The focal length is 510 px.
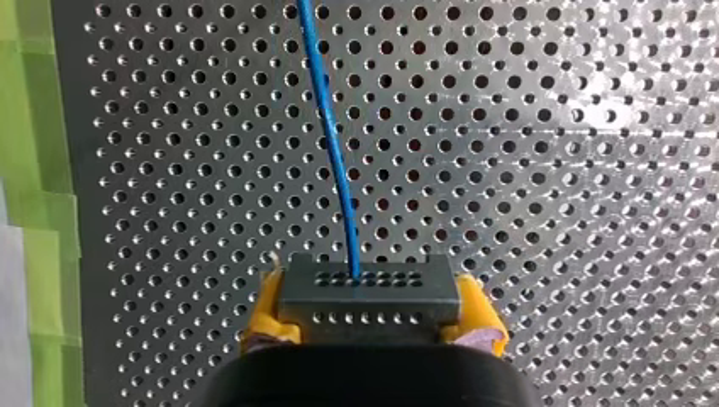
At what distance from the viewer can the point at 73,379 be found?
387 mm

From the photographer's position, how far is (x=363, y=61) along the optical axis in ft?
1.06

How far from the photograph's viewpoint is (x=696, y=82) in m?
0.31

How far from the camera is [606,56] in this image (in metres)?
0.31

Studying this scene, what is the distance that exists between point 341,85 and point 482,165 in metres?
0.10

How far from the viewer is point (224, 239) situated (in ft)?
1.17

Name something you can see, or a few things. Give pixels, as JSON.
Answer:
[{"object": "connector", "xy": [368, 294]}]

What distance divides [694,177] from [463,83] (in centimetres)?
15.9

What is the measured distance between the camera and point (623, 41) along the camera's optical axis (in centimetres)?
31.1

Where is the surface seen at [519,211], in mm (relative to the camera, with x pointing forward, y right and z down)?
(338, 105, -4)

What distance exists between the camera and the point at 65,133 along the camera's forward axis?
344mm

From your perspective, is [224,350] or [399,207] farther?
[224,350]

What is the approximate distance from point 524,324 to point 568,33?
194 mm

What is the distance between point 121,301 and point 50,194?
0.291 feet

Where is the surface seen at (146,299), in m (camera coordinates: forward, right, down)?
(0.368, -0.155, 0.059)

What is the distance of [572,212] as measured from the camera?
1.103 ft

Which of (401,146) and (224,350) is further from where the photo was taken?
(224,350)
